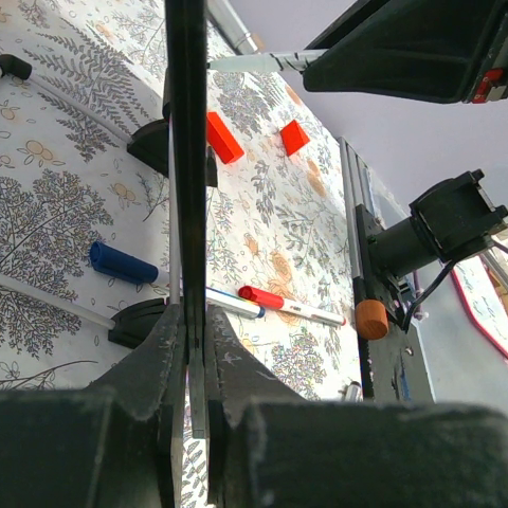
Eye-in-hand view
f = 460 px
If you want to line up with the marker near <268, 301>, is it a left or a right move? right
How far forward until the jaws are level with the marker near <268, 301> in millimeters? 112 millimetres
